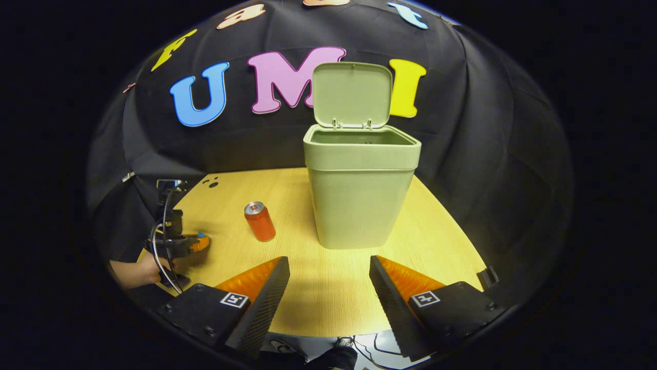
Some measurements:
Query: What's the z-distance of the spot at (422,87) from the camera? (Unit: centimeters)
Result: Looks like 45.1 centimeters.
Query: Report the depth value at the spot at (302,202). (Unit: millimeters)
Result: Maybe 574 millimeters.
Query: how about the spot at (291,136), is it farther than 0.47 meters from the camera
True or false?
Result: true
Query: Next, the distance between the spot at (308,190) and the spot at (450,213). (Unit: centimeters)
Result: That's roughly 75.1 centimeters.
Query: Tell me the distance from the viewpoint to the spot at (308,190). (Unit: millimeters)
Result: Maybe 640 millimeters.
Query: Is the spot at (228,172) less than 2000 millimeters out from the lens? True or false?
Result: true
